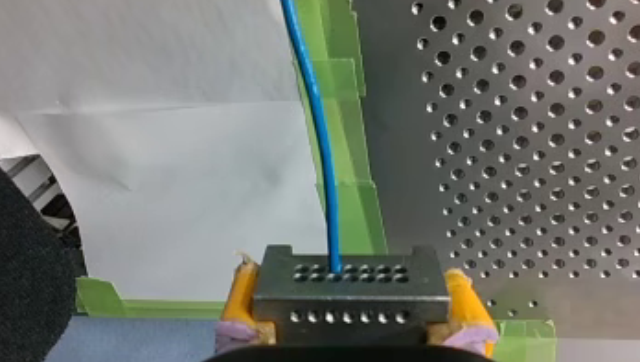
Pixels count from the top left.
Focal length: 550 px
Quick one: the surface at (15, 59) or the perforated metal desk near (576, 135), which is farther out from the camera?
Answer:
surface at (15, 59)
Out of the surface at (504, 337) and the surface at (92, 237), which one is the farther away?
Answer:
surface at (92, 237)
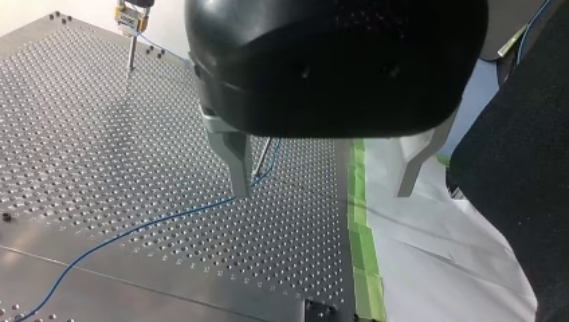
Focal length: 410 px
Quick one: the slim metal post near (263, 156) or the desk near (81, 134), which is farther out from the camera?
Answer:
slim metal post
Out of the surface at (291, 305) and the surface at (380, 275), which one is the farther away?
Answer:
surface at (380, 275)
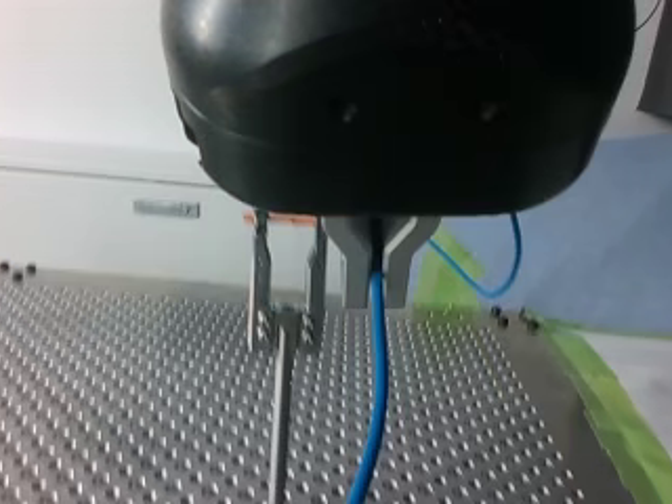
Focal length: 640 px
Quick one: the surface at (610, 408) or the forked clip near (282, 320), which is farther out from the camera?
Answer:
surface at (610, 408)
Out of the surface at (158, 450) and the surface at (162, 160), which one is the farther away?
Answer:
surface at (162, 160)
